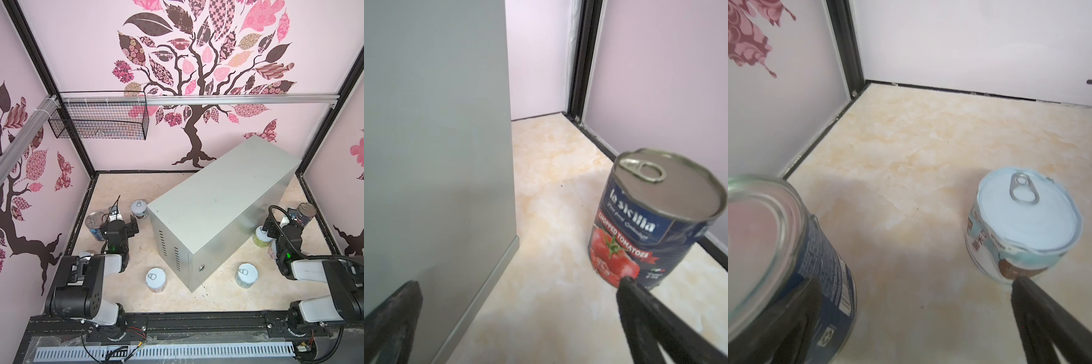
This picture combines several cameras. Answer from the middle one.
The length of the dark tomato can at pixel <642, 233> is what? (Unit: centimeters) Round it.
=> About 13 cm.
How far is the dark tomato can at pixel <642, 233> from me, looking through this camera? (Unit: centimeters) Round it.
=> Maybe 15 cm.
